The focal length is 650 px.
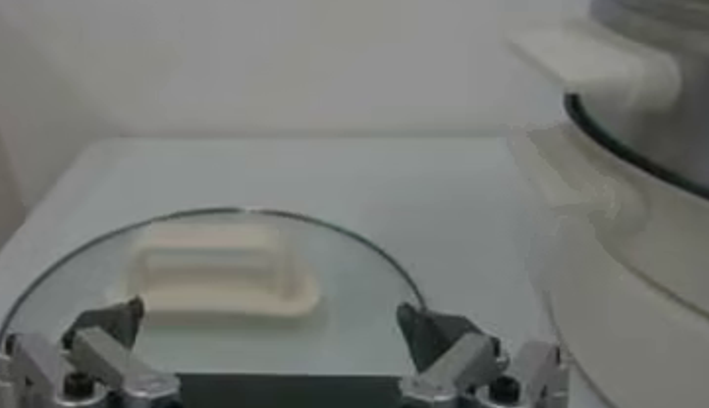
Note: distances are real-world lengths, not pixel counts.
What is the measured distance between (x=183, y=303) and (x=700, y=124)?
28.0cm

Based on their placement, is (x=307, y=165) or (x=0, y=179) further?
(x=0, y=179)

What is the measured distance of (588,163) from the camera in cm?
32.9

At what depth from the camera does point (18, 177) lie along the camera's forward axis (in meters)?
0.707

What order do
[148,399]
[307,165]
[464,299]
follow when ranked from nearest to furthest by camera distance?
1. [148,399]
2. [464,299]
3. [307,165]

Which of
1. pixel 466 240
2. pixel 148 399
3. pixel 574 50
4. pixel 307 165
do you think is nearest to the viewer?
pixel 148 399

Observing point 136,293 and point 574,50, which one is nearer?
point 574,50

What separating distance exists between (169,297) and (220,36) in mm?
335

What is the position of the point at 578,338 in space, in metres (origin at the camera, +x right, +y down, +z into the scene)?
(0.121, 0.073, 0.386)

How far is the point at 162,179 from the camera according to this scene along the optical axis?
59.1 centimetres

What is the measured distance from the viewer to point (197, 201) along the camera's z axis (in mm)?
559

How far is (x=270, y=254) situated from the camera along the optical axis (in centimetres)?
38.4

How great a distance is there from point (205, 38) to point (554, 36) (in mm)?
413

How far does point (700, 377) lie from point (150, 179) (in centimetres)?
45.0

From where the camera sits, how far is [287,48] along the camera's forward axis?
64.5cm

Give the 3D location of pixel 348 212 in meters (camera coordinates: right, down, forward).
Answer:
(-0.007, 0.007, 0.545)

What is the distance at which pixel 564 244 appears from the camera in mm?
411

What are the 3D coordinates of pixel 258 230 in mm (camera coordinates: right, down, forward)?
(-59, 16, 391)

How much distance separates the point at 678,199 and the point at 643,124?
3.4cm

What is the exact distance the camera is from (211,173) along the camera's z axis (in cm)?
60.4

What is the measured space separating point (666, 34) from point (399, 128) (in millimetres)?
423

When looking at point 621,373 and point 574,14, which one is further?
point 574,14

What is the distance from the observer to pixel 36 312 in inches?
16.30
